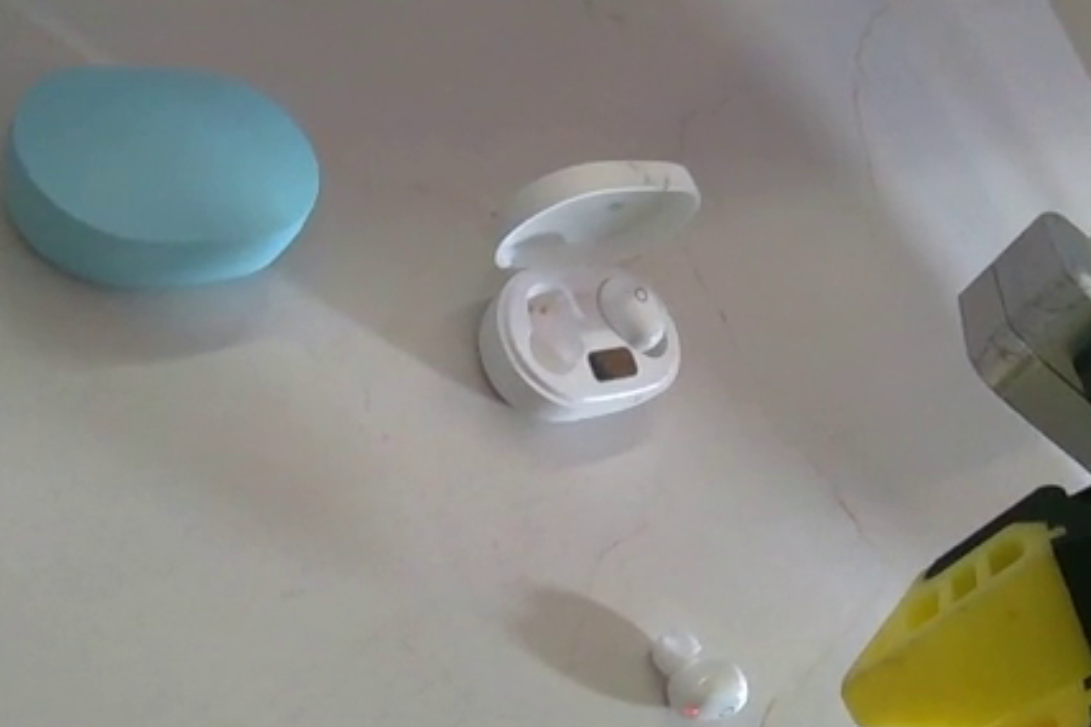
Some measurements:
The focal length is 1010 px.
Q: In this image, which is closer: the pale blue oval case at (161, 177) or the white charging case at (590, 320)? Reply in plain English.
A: The pale blue oval case.
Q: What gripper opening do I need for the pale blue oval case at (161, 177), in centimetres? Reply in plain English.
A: 5.9 cm, roughly.
